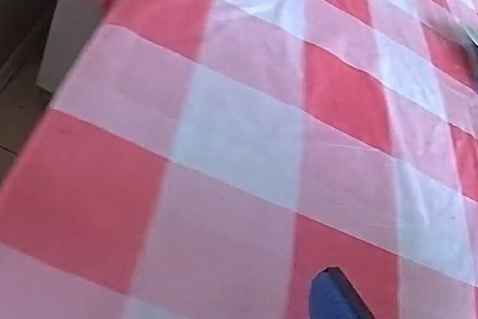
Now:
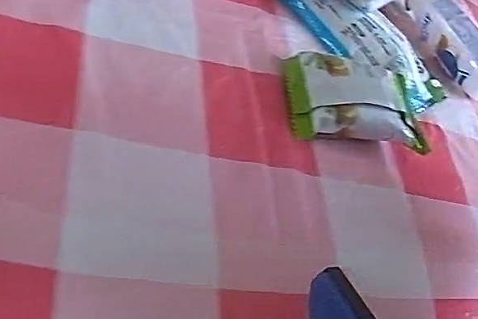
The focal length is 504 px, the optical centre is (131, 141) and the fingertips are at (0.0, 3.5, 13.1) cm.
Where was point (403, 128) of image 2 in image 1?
out of view
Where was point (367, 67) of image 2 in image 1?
out of view
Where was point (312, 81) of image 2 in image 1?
out of view
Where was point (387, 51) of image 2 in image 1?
out of view
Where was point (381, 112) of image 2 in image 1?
out of view
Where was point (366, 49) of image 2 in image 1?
out of view
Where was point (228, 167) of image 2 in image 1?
[472, 205]
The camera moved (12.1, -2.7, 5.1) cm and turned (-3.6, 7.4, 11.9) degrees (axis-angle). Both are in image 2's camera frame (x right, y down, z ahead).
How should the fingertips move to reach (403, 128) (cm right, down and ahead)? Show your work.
Match in image 1: out of view, so can't triangulate
Estimated depth ≈ 22.3 cm
Right of the camera ≈ 13.4 cm
Down from the camera ≈ -0.6 cm
From the fingertips = (right, down, depth) − fingertips = (13.4, -0.6, 22.3) − (0.0, 3.5, 13.1) = (13.4, -4.1, 9.2) cm
Between the fingers? no
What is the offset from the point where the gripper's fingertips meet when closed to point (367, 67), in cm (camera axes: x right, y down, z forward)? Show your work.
Match in image 1: out of view, so can't triangulate
Estimated depth ≈ 23.7 cm
Right of the camera ≈ 12.1 cm
Down from the camera ≈ -3.8 cm
From the fingertips = (right, down, depth) − fingertips = (12.1, -3.8, 23.7) − (0.0, 3.5, 13.1) = (12.1, -7.3, 10.6) cm
Between the fingers? no
